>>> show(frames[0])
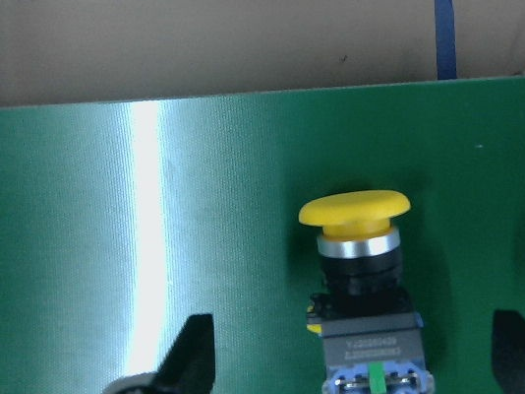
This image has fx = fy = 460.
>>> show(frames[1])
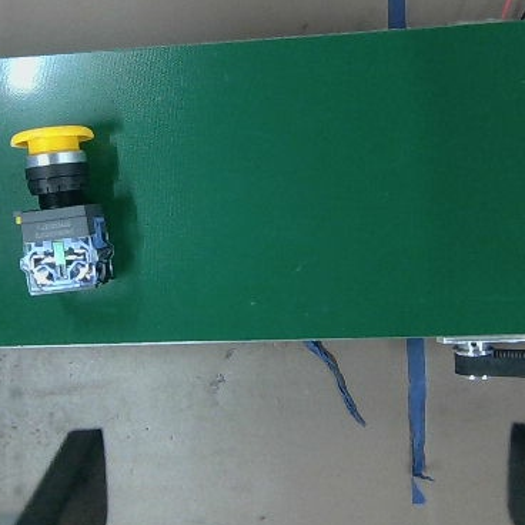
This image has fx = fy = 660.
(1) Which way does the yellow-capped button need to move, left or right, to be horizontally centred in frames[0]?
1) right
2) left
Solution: 2
